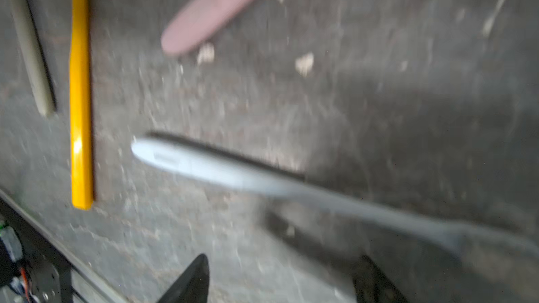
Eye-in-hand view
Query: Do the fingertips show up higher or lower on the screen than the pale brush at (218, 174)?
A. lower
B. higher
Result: A.
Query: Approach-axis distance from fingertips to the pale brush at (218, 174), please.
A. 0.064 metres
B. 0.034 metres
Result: B.
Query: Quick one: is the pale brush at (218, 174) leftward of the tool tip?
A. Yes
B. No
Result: A.
